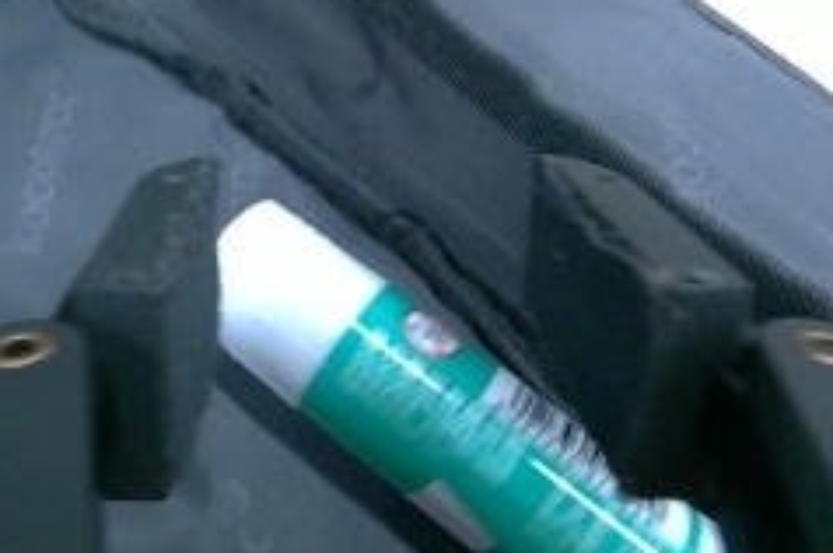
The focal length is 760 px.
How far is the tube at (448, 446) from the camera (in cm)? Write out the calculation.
Real span ≈ 2.5 cm
Endpoints: (408, 499), (506, 371)
Apparent span = √((506 - 408)² + (499 - 371)²) = 161 px
Depth = focal length × real span / apparent span = 760 × 2.5 / 161 = 11.8 cm
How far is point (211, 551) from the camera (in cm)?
11.9
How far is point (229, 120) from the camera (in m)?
0.163
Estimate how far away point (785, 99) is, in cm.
15.3
